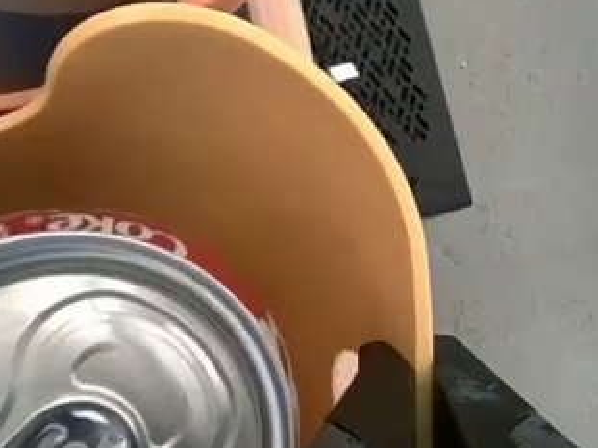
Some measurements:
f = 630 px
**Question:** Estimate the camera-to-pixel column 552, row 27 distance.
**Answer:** About 117.7 cm from the camera.

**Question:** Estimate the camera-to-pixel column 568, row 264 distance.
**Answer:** About 109.2 cm from the camera.

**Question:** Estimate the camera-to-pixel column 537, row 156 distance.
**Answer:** About 110.7 cm from the camera.

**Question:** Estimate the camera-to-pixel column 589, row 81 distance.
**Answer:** About 118.4 cm from the camera.

